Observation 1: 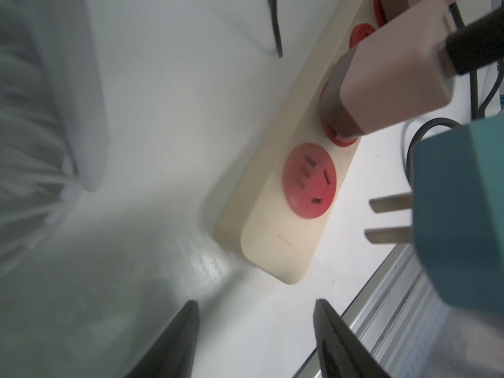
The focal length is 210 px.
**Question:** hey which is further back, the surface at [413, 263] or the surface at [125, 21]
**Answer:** surface at [413, 263]

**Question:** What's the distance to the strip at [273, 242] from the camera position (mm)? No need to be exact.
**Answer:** 101

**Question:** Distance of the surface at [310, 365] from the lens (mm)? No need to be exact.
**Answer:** 157

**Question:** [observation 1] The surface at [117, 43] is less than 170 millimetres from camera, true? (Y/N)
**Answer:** Y

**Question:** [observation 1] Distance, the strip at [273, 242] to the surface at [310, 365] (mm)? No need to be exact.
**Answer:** 119

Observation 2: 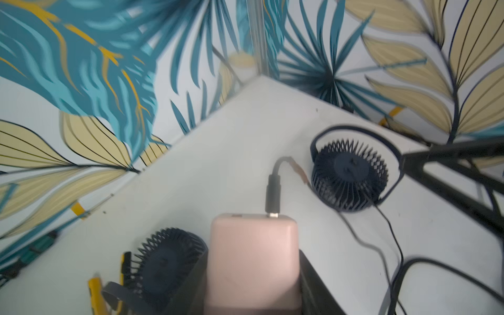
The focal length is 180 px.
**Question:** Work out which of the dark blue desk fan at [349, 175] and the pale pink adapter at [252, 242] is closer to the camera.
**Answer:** pale pink adapter

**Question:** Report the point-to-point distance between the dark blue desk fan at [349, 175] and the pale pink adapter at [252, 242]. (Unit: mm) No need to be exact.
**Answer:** 308

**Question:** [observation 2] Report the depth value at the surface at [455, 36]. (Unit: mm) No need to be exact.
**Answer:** 300

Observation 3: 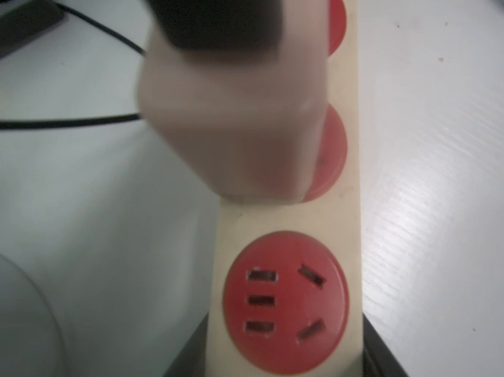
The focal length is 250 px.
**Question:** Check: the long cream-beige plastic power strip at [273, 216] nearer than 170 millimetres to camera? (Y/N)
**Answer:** Y

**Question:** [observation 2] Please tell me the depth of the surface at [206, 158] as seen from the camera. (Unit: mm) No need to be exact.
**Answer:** 483

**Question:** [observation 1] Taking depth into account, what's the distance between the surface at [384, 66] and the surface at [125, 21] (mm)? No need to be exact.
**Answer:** 108

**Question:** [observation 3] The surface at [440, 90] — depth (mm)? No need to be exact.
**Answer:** 107

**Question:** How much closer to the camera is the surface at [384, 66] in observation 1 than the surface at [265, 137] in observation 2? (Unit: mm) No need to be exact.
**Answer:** 409

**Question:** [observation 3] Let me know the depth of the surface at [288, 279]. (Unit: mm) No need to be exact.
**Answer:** 68

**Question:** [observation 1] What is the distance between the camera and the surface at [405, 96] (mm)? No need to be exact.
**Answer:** 81

